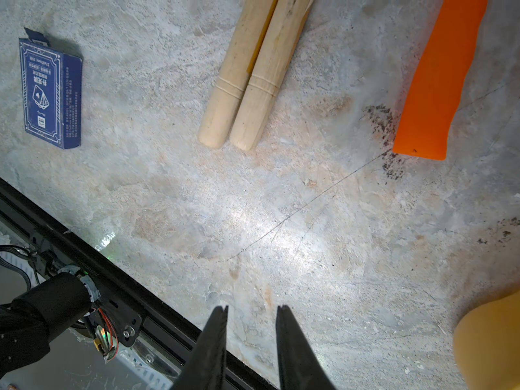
**Is the small dark-blue box at (x=49, y=68) under 3 cm across? (Y/N)**
N

**quick one: does the small dark-blue box at (x=49, y=68) move right or left to get to the wooden handle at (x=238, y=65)?**
Right

